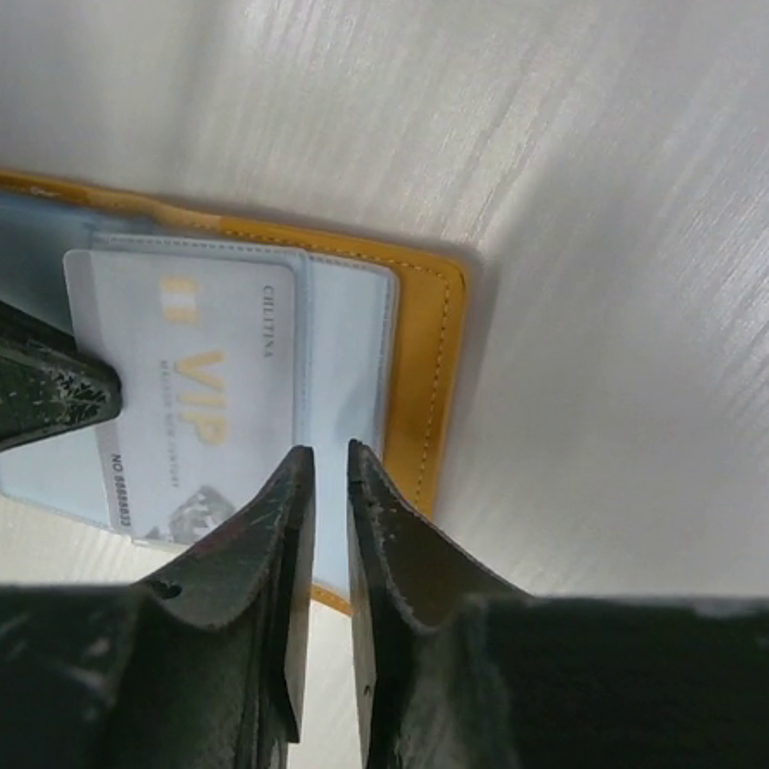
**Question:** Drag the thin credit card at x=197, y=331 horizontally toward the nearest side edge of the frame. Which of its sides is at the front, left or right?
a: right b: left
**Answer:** b

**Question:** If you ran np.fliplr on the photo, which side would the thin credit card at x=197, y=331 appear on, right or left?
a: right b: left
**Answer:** a

